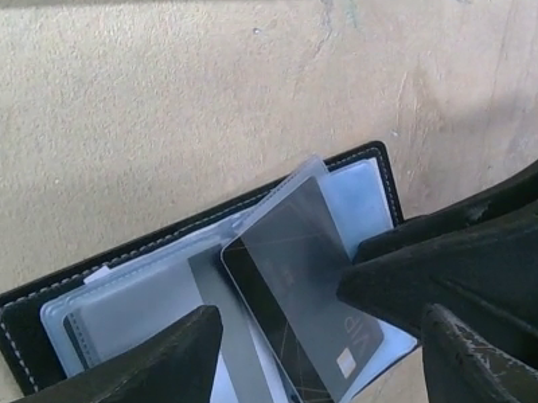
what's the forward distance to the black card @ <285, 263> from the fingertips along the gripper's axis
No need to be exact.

0.04 metres

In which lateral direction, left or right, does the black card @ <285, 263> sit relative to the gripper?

left

